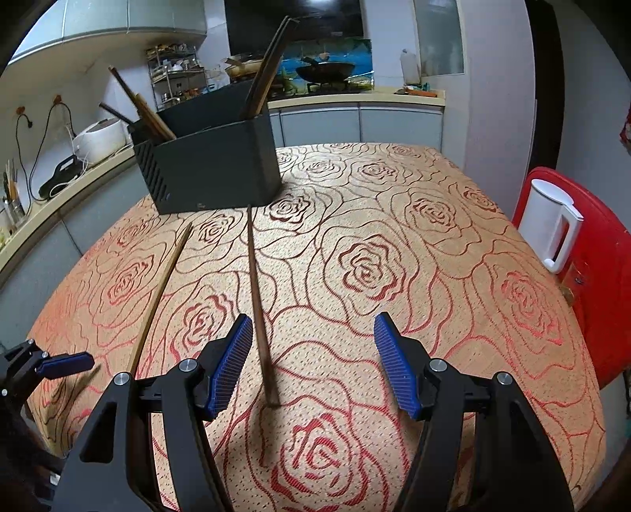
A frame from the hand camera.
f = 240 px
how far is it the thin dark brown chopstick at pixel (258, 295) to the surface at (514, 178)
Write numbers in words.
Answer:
forty-one inches
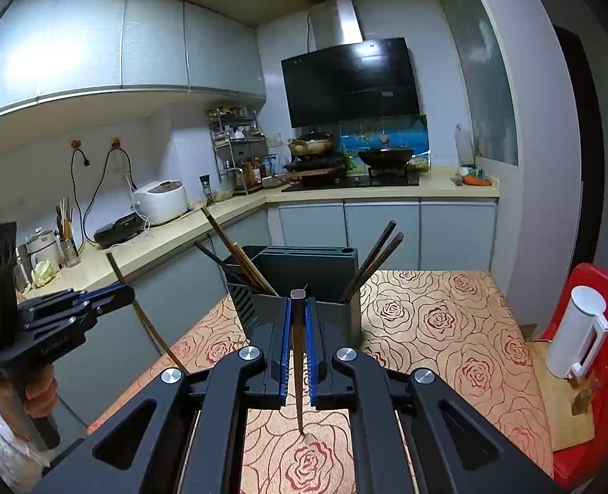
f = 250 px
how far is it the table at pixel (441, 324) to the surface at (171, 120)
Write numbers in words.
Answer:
sixty inches
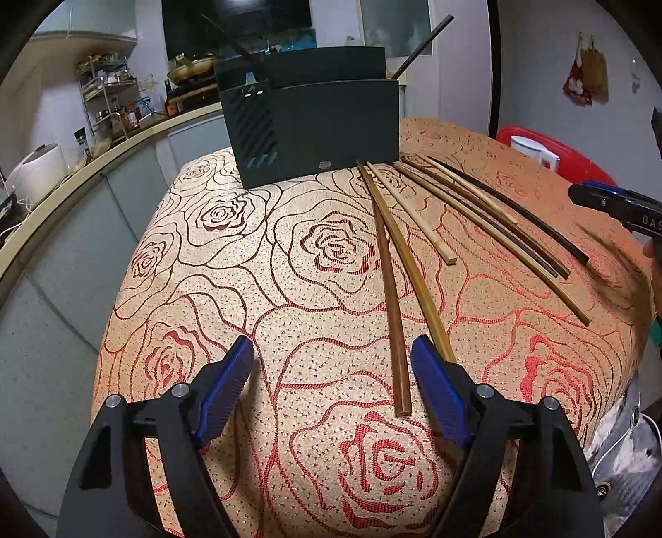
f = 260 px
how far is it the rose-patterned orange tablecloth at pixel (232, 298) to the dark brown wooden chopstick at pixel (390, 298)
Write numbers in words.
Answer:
four inches
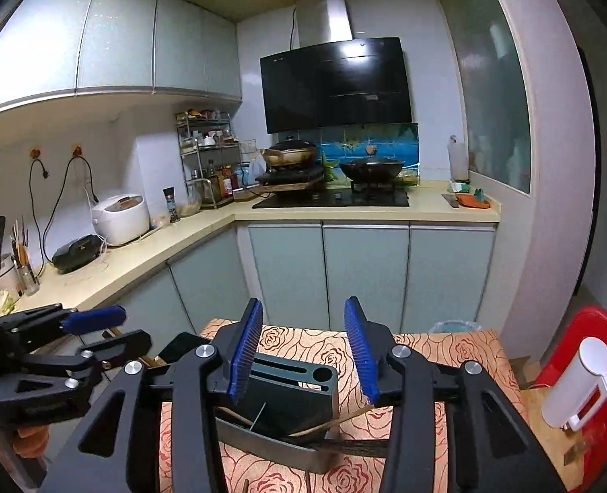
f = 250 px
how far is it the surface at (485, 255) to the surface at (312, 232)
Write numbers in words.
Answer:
thirty inches
